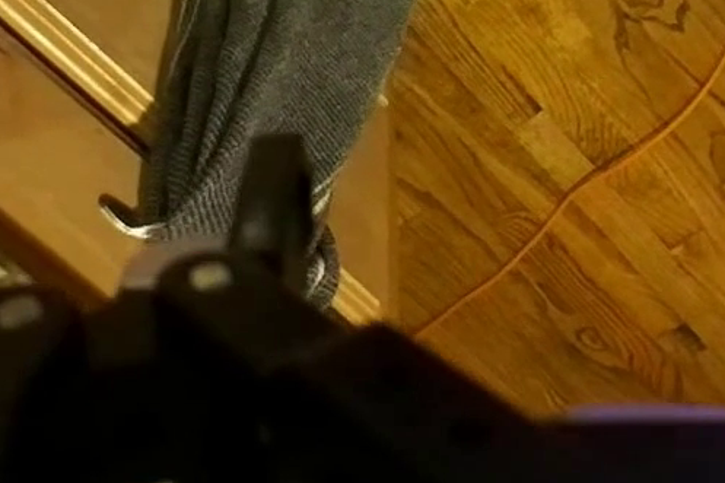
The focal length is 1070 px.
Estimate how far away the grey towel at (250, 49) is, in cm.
67.3
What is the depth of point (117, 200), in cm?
52.5
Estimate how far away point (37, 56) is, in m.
0.547
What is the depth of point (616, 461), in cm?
8.0
